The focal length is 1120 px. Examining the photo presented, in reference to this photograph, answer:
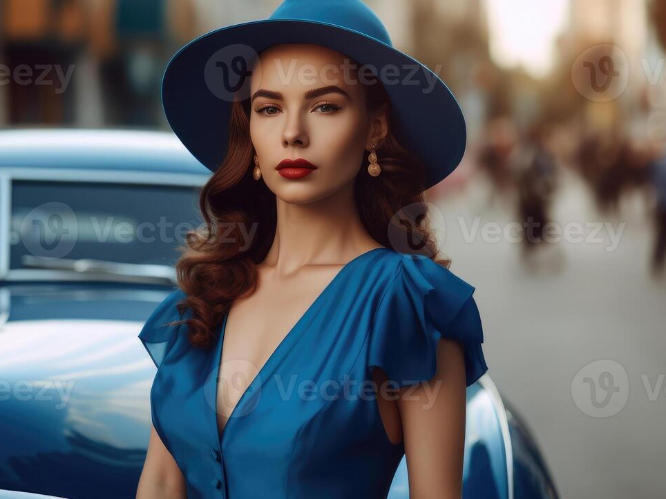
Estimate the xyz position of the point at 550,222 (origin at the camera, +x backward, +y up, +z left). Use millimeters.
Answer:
(-17459, 415, -3353)

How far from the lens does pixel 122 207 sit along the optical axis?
386 cm

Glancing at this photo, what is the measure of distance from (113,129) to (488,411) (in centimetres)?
205

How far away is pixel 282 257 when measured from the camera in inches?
77.6

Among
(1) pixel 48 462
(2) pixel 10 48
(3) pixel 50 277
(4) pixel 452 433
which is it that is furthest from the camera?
(2) pixel 10 48

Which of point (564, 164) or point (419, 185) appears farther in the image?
point (564, 164)

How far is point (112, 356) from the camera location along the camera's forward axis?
9.44 feet

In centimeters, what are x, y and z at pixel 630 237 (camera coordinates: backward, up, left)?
(-2209, 24, -577)

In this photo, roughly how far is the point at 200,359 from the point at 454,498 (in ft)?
1.60

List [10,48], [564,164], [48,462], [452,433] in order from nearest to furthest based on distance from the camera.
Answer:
1. [452,433]
2. [48,462]
3. [10,48]
4. [564,164]

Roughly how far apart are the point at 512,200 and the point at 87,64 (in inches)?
518

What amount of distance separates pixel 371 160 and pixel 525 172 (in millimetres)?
14918

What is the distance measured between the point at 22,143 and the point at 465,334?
2.64 m

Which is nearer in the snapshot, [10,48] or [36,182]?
[36,182]

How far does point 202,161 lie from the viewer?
2.20 metres

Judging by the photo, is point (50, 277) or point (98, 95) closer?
point (50, 277)

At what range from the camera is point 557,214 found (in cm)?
3103

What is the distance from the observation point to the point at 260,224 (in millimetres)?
2096

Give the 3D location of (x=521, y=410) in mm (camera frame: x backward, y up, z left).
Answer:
(-7096, -1010, -1183)

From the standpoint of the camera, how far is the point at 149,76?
77.2 feet

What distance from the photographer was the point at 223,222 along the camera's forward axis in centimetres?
208

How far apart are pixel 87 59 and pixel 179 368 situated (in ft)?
68.4

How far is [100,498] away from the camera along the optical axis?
2450mm
